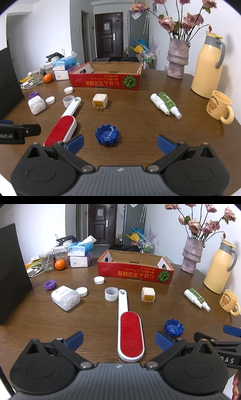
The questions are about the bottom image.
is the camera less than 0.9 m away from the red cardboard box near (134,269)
Yes.
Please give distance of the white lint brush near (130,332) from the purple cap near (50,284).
39.7 cm.
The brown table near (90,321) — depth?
29.8 cm.
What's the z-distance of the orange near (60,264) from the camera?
52.4 cm.
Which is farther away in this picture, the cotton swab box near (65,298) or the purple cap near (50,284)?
The purple cap.
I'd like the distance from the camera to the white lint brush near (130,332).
24.5 cm.
